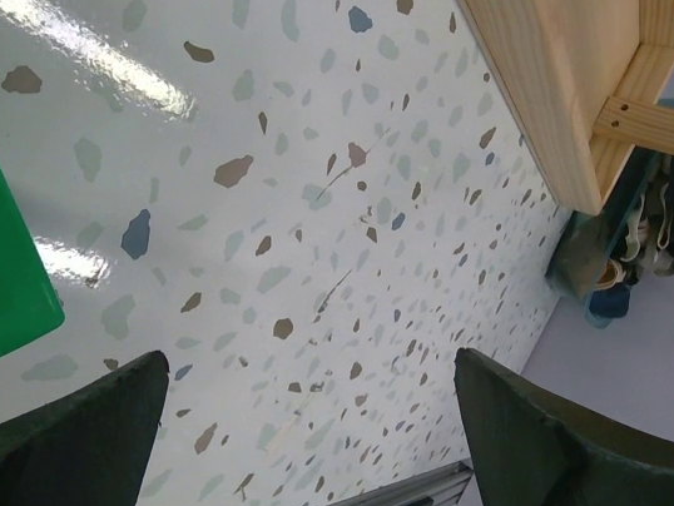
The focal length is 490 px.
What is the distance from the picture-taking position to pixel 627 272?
68.4 cm

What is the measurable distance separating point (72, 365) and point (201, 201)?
0.089 metres

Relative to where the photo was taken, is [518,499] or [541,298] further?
[541,298]

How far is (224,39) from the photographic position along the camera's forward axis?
0.661 feet

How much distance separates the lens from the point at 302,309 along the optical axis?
0.310 metres

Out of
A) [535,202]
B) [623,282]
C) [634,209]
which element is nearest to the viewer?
[535,202]

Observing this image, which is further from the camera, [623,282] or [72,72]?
[623,282]

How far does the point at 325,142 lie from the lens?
0.268 meters

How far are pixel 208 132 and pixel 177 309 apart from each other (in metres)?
0.085

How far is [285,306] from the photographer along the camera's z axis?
296 millimetres

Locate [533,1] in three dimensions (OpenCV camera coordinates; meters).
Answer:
(0.110, -0.141, 0.277)

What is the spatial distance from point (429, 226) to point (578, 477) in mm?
330

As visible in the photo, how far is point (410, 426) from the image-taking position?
547 mm

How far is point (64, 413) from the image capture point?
9.2 cm

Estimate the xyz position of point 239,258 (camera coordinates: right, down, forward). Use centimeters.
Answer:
(-5.0, 0.3, 25.4)

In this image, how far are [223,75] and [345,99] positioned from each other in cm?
8.0

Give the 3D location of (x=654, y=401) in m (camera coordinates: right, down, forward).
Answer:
(0.520, 0.243, 0.780)

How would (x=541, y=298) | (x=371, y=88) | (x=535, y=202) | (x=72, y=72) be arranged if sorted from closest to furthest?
(x=72, y=72)
(x=371, y=88)
(x=535, y=202)
(x=541, y=298)

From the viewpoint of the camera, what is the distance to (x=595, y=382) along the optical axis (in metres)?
0.829

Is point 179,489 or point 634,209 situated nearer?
point 179,489

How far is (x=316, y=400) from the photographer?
0.366 metres

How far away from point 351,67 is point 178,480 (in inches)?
10.03

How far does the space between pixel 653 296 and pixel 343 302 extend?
713 mm
